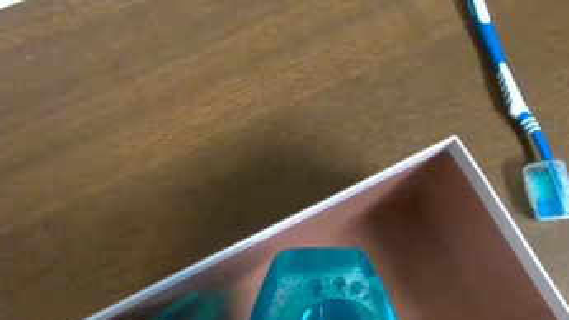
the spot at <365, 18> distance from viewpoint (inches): 14.7
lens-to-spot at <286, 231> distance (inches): 9.5
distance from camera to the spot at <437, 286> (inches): 12.0
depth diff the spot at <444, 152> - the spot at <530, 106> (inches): -3.9
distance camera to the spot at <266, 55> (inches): 14.3
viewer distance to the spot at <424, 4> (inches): 14.8
